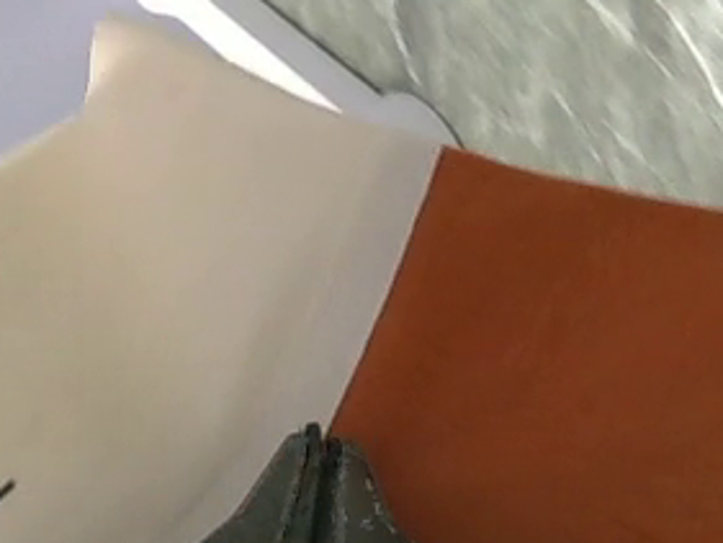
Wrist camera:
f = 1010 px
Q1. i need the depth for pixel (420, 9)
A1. About 0.370 metres from the camera.

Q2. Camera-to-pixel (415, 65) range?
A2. Roughly 0.397 metres from the viewpoint.

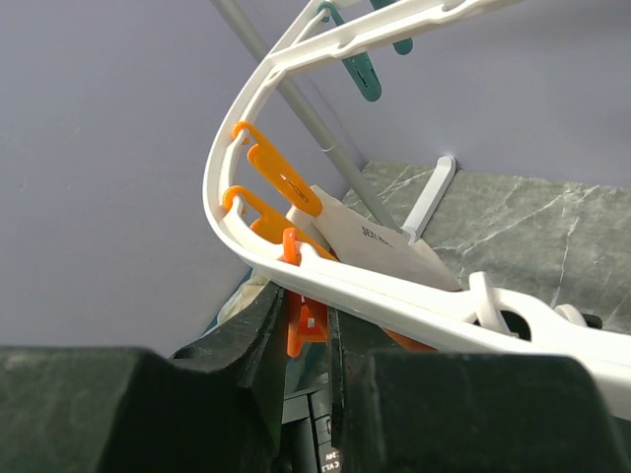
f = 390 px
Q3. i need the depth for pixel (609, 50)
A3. About 0.396 metres from the camera.

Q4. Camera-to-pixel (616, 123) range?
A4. Roughly 0.454 metres from the viewpoint.

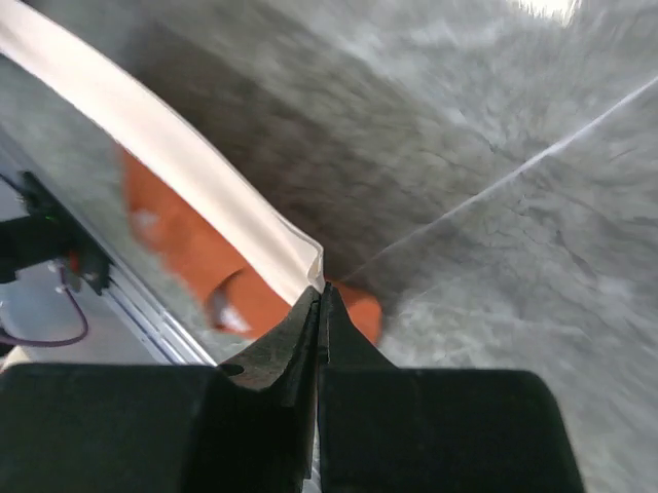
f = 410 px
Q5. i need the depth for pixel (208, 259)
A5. About 0.306 metres from the camera.

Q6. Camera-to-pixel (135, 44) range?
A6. Roughly 0.323 metres from the viewpoint.

